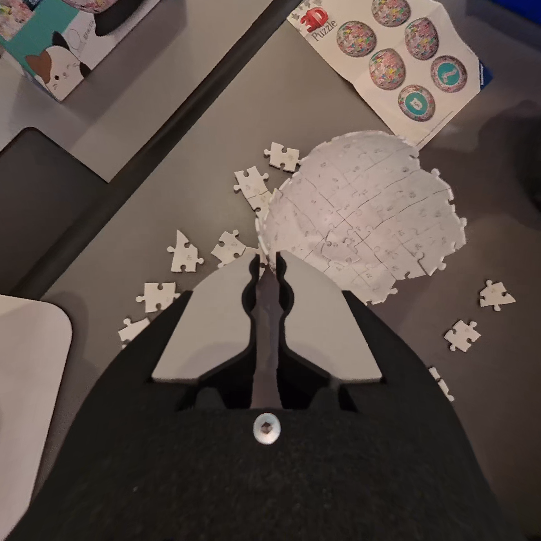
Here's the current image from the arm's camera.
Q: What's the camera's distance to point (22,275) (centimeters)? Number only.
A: 21.1
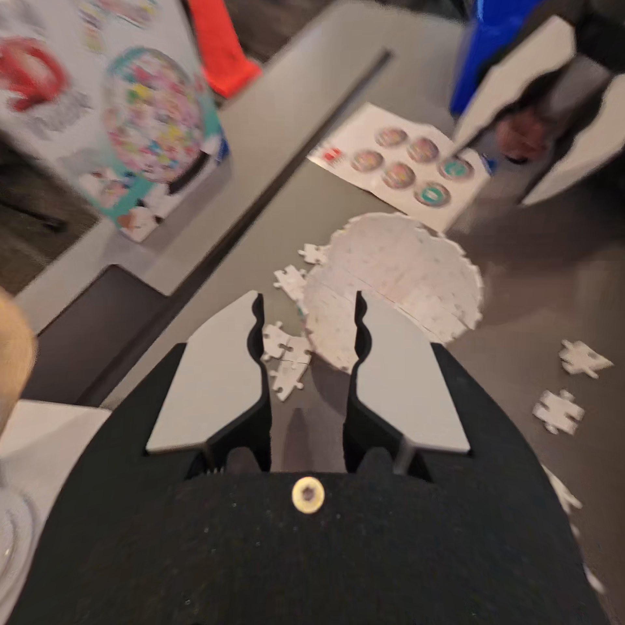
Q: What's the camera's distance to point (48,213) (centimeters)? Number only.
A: 124.9
